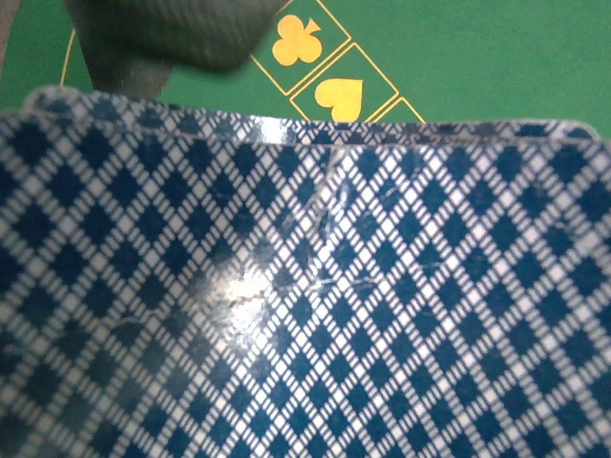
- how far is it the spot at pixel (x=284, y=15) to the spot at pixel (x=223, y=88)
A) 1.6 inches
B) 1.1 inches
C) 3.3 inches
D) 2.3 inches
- D
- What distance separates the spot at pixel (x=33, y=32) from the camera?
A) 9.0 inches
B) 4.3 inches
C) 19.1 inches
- A
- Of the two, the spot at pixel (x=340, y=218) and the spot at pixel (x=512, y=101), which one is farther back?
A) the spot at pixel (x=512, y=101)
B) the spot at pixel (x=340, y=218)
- A
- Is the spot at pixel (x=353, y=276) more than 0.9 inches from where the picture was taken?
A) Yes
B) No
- A
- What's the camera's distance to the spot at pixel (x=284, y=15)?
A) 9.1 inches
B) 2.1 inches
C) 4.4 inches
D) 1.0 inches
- A
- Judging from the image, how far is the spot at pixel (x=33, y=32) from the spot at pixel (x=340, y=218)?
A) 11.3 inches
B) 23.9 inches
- A
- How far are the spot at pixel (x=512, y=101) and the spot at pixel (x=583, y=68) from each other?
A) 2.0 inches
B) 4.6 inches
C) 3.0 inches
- A
